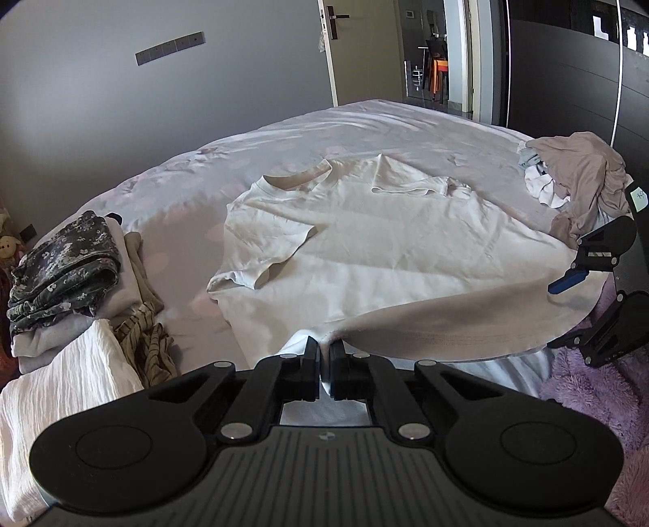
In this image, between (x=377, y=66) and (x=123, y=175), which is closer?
(x=123, y=175)

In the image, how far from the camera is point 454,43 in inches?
91.71

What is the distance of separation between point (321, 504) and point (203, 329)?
0.39 m

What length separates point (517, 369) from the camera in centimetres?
28.7

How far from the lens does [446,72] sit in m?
2.81

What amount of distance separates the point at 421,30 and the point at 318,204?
5.43m

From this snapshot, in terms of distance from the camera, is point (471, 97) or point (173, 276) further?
point (471, 97)

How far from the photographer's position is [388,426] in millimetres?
63

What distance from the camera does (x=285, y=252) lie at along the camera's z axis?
47.9cm

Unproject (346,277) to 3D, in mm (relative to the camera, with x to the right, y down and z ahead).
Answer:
(29, 8, 421)

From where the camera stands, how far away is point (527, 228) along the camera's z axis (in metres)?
0.44

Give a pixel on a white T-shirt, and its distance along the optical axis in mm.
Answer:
(365,243), 475 mm

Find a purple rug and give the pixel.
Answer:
(600,405)

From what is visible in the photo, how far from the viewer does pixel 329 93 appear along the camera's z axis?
6.232ft

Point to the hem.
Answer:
(446, 328)

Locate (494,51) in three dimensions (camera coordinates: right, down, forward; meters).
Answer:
(1.077, -1.404, 1.315)

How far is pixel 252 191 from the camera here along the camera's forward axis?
61.1cm

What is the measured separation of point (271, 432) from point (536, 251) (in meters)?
0.49

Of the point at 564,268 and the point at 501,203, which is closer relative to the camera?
the point at 564,268

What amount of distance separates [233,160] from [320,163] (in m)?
0.33
